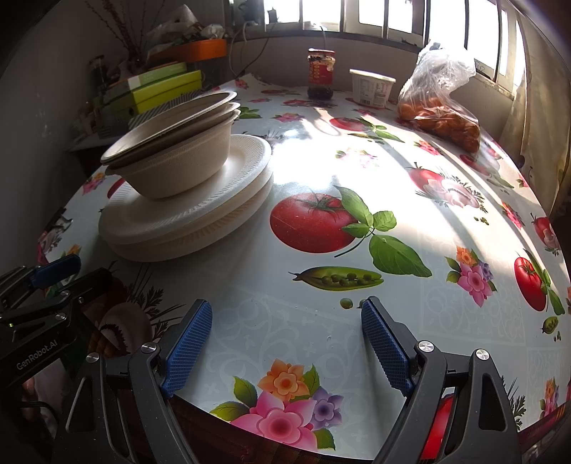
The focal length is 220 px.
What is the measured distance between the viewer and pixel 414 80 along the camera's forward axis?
31.5 cm

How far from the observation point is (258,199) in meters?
0.157

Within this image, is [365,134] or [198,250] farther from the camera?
[365,134]

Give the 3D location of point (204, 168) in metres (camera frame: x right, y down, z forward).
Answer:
(-0.061, -0.056, 0.152)

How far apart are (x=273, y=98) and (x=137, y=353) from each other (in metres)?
0.575

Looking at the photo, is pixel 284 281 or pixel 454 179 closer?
pixel 284 281

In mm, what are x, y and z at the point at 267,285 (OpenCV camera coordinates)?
(-10, 27, 132)

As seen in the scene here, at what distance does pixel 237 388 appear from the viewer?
0.295 feet

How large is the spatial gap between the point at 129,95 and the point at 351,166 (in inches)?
22.58

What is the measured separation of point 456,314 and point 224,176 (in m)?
0.205

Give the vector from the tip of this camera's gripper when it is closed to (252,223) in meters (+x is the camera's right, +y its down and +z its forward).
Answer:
(-0.026, -0.051, 0.039)

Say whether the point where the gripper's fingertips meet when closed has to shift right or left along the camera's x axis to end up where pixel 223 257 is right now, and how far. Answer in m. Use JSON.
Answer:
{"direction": "left", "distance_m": 0.043}

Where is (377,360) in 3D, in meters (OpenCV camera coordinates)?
(0.050, 0.064, 0.098)

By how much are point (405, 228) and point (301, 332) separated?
12.0 cm

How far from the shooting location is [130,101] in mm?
375

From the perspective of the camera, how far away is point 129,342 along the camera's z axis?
10.1cm

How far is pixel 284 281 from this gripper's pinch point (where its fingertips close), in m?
0.013

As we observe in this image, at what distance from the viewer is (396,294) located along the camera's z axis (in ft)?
0.408

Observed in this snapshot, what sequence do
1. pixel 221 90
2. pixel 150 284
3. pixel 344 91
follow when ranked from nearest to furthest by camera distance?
1. pixel 150 284
2. pixel 221 90
3. pixel 344 91

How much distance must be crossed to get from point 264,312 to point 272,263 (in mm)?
35

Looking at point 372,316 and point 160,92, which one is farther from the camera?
point 160,92

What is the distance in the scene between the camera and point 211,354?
103 mm

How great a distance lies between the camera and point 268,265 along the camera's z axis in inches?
5.59

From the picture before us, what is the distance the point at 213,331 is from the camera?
4.42 inches

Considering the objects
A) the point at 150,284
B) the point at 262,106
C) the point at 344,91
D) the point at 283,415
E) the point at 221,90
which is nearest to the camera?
the point at 283,415

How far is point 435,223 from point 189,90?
0.734 metres

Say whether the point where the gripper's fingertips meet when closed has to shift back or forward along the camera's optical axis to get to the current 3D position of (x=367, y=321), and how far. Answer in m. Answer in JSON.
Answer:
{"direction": "back", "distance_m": 0.025}
